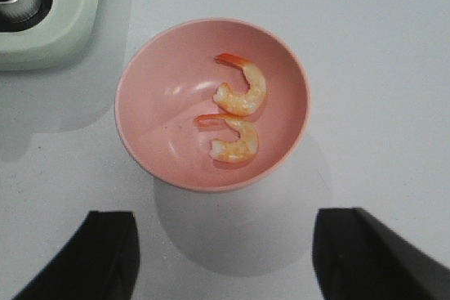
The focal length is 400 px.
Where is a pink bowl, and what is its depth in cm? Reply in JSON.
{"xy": [167, 85], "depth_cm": 32.1}
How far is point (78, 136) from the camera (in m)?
0.337
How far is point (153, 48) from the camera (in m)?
0.300
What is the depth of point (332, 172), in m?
0.311
